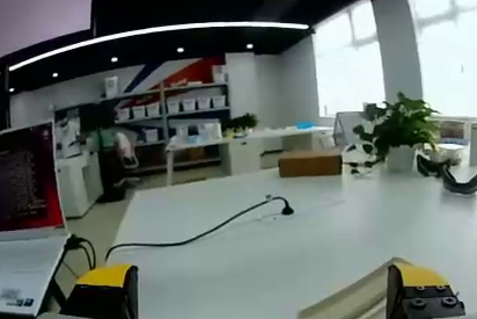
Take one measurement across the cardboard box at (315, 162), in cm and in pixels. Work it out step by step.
True size ≈ 29.5 cm
Edge pixels: (278, 164), (340, 162)
Size in the image = √((340 - 278)² + (164 - 162)²) = 62 px
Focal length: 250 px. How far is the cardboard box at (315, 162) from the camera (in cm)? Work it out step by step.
Distance = focal length · true size / size in the image = 250 · 29.5 / 62 = 119.0 cm
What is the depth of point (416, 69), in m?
2.521
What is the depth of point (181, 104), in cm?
549.3
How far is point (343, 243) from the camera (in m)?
0.541
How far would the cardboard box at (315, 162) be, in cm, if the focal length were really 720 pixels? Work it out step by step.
Distance = focal length · true size / size in the image = 720 · 29.5 / 62 = 342.6 cm
